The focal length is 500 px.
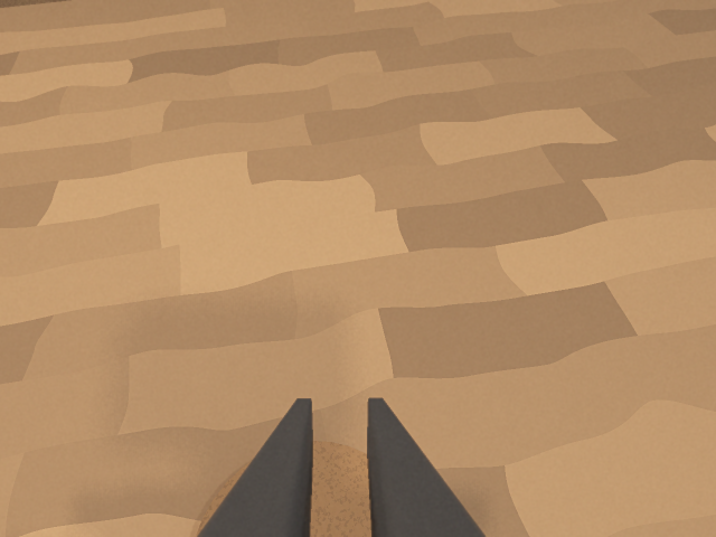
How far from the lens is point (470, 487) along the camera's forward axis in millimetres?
212

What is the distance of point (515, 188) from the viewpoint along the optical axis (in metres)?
0.328

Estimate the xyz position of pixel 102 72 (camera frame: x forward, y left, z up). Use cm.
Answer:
(41.8, 21.9, 16.8)

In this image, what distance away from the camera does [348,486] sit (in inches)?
8.17

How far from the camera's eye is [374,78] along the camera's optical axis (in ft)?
1.346

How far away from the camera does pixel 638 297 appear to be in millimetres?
274

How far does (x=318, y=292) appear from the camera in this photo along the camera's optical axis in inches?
10.81

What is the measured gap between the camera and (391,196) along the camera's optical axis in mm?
323

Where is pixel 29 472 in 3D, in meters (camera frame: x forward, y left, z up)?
(0.213, 0.144, -0.090)

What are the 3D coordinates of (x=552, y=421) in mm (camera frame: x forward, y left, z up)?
(231, -88, -70)

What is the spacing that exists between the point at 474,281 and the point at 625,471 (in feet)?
0.369

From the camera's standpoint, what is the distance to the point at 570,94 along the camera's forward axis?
0.395 meters

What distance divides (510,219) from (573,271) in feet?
0.159

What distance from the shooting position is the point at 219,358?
0.248 metres

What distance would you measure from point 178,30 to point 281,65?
12.2 centimetres

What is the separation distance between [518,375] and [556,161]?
169mm

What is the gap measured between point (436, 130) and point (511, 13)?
7.94 inches
